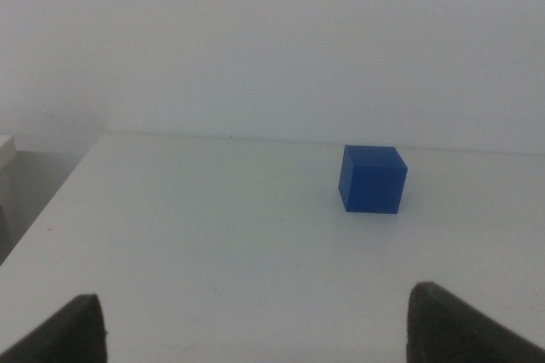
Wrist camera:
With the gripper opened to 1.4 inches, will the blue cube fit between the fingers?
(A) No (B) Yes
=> (A) No
